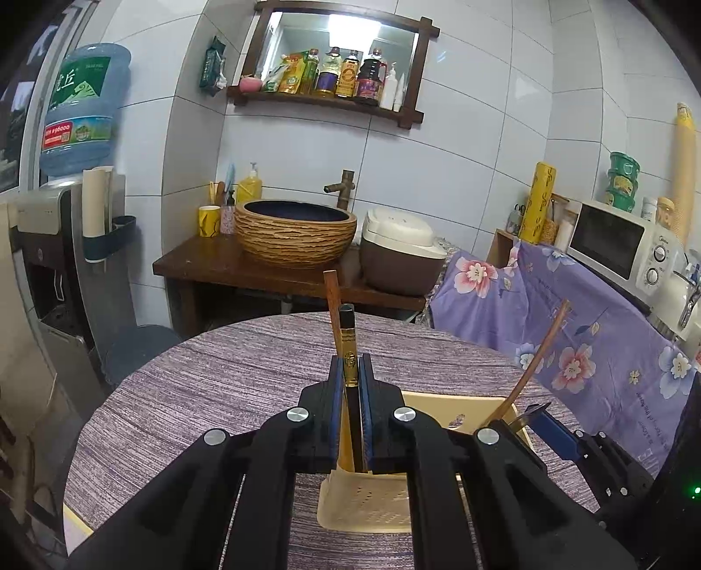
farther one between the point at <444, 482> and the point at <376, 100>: The point at <376, 100>.
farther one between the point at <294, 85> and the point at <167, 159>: The point at <294, 85>.
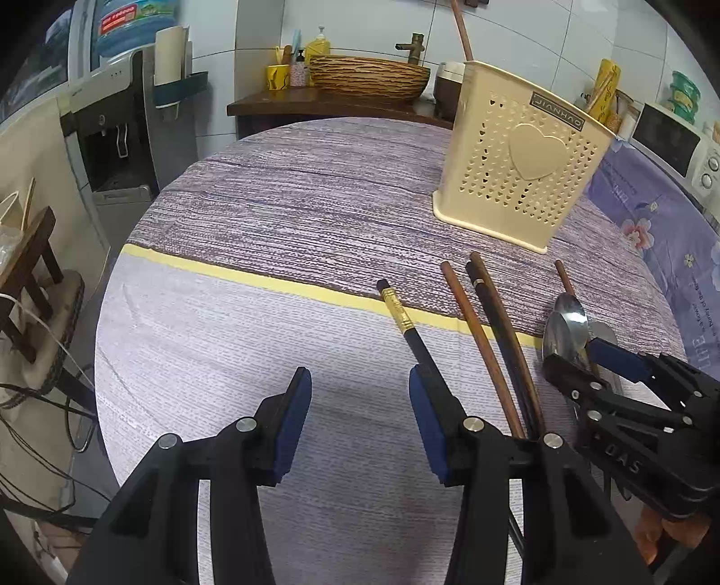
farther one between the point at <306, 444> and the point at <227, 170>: The point at <227, 170>.
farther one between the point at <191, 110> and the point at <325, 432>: The point at <191, 110>.
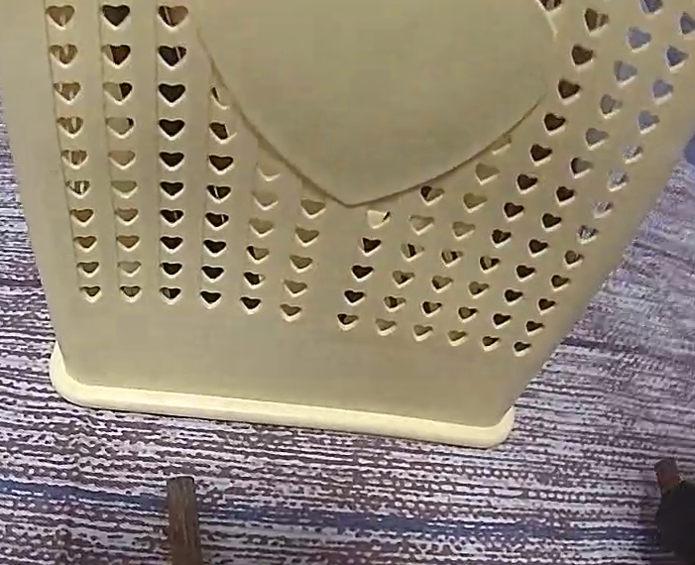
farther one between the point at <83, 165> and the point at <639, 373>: The point at <639, 373>.
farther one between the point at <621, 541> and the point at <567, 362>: The point at <567, 362>.
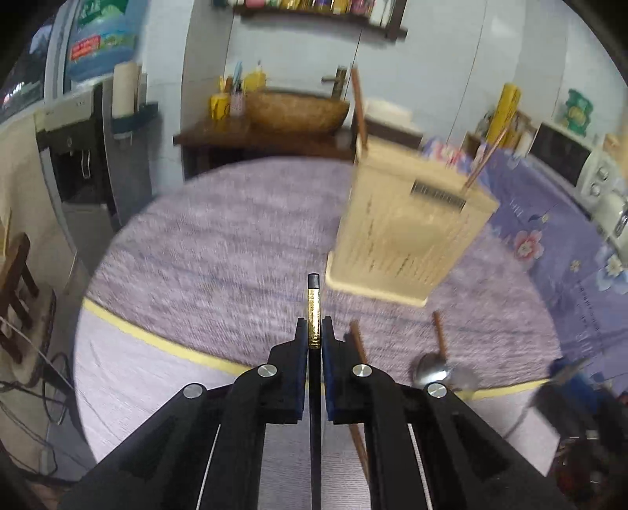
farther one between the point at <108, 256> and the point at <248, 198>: The point at <248, 198>.
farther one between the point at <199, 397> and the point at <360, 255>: The point at <360, 255>.
